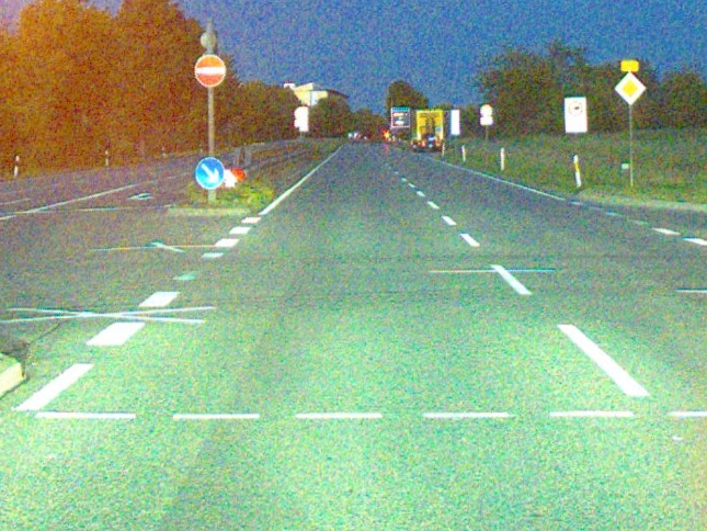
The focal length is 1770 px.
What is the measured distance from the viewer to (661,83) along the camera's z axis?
4554 centimetres

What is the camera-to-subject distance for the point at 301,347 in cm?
1311

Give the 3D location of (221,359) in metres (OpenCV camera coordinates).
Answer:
(-0.91, 0.62, 12.39)

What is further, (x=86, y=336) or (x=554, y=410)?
(x=86, y=336)

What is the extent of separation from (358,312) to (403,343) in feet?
8.04

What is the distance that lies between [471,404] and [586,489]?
2.59 metres

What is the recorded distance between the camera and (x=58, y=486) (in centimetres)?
790

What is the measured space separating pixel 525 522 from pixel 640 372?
4.71 metres

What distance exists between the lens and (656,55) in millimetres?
45506

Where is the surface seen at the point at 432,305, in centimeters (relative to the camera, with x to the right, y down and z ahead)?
(73, 35, 1646)

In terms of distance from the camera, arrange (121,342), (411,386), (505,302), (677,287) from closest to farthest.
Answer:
1. (411,386)
2. (121,342)
3. (505,302)
4. (677,287)

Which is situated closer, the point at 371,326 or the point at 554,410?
the point at 554,410

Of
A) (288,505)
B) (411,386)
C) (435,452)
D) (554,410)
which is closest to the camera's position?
(288,505)

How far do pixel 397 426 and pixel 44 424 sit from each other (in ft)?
6.14

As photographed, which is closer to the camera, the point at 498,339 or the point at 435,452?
the point at 435,452

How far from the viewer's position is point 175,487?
787 centimetres

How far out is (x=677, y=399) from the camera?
10457mm

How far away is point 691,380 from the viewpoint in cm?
1143

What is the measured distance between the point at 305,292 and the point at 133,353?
5117 millimetres

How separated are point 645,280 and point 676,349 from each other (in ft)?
21.0

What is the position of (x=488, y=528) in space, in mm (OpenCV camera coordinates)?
(531, 983, 7050)

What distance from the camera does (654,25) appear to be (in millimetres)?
45366

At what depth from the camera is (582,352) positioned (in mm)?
12614
